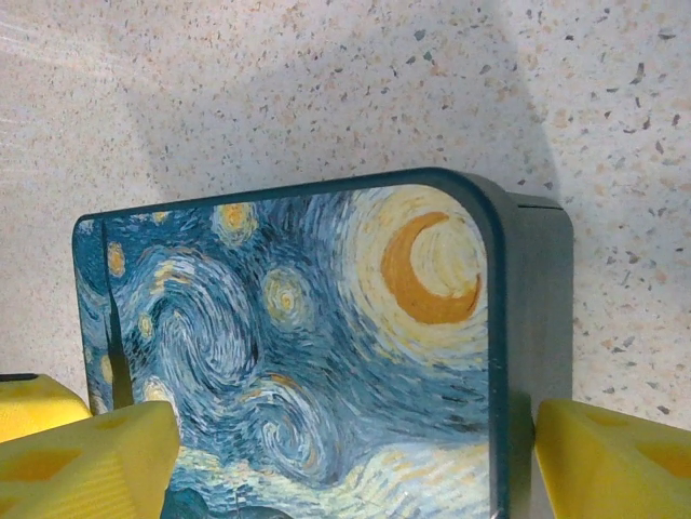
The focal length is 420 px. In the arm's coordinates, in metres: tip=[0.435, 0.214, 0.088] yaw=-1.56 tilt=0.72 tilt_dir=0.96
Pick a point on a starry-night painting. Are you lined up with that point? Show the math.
Starry-night painting: pixel (308, 329)
Spot straight below the gripper: (353, 421)
Gap right in the image ≈ -0.012 m
Gap up in the image ≈ 0.019 m
Image right, in the arm's axes = (cos(yaw), sin(yaw)) = (cos(-1.56), sin(-1.56)) = (0.011, -1.000)
Image up, in the arm's axes = (-sin(yaw), cos(yaw)) = (1.000, 0.011)
Move = gap right × image right + gap up × image up = -0.012 × (0.011, -1.000) + 0.019 × (1.000, 0.011) = (0.019, 0.012) m
Goal = tip + move = (0.435, 0.214) + (0.019, 0.012) = (0.454, 0.226) m
Distance to move = √(0.019² + 0.012²) = 0.022 m
Lined up (within 0.02 m)? 0.022 ≥ 0.02, so no
